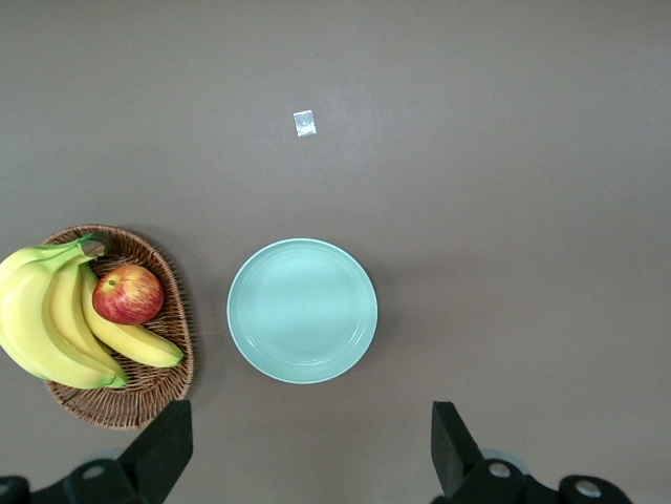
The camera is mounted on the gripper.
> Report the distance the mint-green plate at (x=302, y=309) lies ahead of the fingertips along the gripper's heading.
Approx. 38.6 cm.
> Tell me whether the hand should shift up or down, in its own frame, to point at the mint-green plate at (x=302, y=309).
Down.
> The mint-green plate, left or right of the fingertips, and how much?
Left: 4.0 cm.
